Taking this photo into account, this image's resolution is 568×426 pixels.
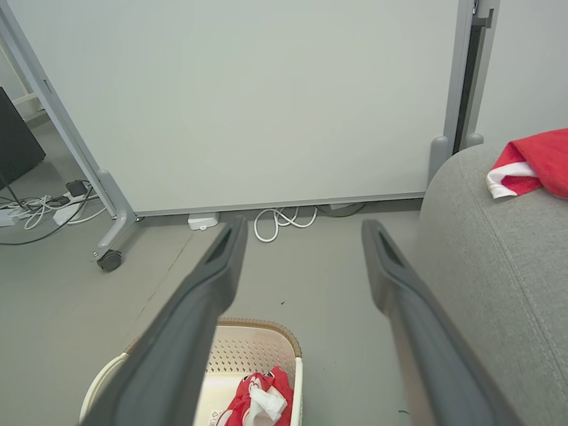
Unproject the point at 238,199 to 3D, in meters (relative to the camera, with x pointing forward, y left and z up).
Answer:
(0.874, 0.136, 0.040)

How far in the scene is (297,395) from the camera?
0.351 meters

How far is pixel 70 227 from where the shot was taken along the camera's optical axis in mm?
1131

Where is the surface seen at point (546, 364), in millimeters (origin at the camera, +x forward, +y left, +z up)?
(183, -186, -108)

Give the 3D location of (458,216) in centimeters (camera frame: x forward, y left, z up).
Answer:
(34.0, -21.6, -0.4)

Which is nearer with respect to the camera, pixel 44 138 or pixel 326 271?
pixel 326 271

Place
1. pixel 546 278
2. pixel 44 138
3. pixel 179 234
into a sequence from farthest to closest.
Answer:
pixel 44 138
pixel 179 234
pixel 546 278

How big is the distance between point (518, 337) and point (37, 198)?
68.56 inches

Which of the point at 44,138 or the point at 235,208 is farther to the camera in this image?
the point at 44,138

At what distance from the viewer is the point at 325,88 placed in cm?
63.8

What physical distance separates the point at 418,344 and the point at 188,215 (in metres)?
1.042

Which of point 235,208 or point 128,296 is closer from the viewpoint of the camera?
point 128,296

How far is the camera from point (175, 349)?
0.063m

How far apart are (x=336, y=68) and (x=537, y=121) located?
0.478 metres

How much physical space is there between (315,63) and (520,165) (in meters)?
0.455

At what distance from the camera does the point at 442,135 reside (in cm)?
66.0

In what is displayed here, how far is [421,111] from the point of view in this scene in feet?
2.078

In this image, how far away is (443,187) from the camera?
40.7 centimetres

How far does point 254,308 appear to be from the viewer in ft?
2.196

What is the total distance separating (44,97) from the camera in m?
0.750

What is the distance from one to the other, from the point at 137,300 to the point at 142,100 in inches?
19.81

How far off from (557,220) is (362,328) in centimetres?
40.9

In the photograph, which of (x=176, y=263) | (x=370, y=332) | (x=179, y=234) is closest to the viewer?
(x=370, y=332)
